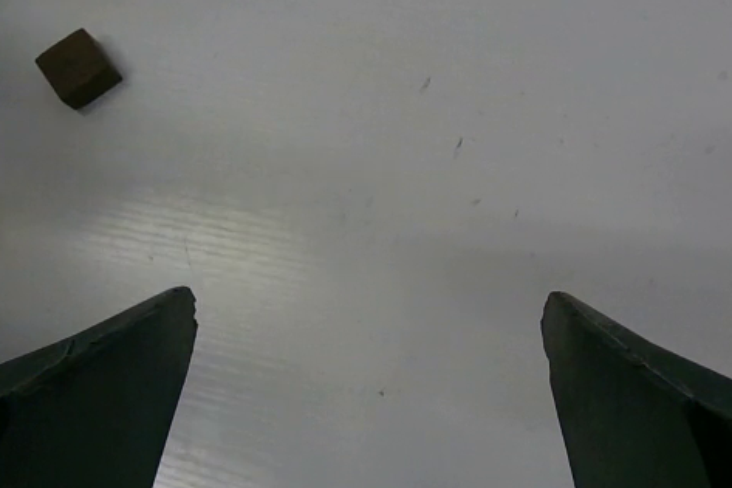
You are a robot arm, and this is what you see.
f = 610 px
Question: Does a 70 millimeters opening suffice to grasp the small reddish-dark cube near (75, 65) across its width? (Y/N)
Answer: Y

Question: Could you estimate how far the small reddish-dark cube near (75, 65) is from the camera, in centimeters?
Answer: 30 centimeters

